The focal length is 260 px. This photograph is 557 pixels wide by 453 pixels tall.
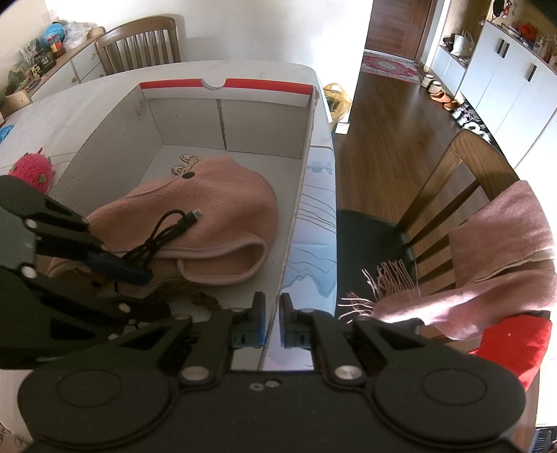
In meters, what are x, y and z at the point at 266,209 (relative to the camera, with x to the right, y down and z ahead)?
(-0.007, -0.028, 0.243)

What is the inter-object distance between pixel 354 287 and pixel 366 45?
275.1 centimetres

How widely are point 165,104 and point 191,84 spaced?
0.050 m

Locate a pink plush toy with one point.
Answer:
[33,171]

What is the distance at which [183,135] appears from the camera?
1.018 ft

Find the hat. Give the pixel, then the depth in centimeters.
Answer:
(223, 202), 21.5 centimeters

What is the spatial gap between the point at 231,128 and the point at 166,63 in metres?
1.082

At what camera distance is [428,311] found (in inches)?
15.89

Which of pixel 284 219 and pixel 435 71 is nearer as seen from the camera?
pixel 284 219

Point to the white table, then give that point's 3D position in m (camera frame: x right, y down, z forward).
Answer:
(87, 105), at (-0.428, -0.307, 0.423)

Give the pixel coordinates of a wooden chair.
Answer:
(453,181)

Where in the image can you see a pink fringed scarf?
(505,251)

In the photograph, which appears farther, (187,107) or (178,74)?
(178,74)

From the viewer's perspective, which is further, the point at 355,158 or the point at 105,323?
the point at 355,158

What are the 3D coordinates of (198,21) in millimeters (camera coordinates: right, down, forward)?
(-345, -991, 838)

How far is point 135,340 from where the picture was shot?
65 millimetres

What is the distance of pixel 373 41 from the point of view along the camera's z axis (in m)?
2.014

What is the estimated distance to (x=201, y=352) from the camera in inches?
2.54

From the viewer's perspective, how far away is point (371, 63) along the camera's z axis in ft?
6.429

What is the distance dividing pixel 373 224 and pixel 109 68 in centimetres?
141.2

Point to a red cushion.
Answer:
[512,345]

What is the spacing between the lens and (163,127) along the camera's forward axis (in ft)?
0.989

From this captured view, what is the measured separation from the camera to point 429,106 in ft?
5.545
